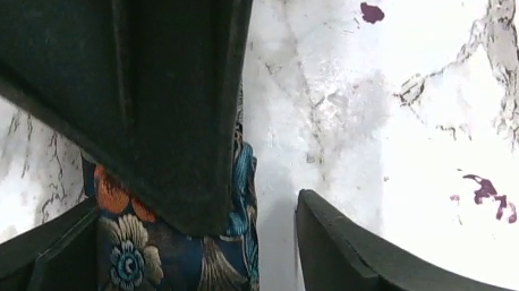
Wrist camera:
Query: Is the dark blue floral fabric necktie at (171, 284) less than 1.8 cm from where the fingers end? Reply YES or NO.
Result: NO
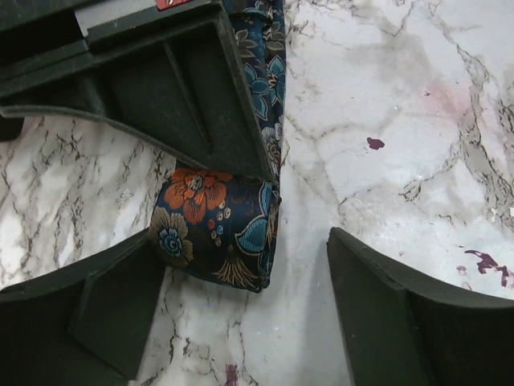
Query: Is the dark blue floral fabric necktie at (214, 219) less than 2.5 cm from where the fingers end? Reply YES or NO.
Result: NO
